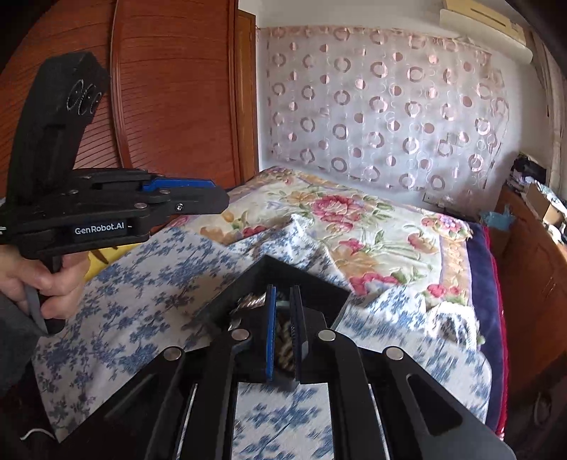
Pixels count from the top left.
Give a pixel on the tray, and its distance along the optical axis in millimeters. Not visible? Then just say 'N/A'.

column 304, row 279, 269 mm

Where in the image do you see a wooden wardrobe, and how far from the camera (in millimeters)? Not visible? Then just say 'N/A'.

column 170, row 88, 720 mm

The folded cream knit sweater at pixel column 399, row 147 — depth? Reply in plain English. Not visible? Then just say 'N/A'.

N/A

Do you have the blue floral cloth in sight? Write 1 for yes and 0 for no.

1

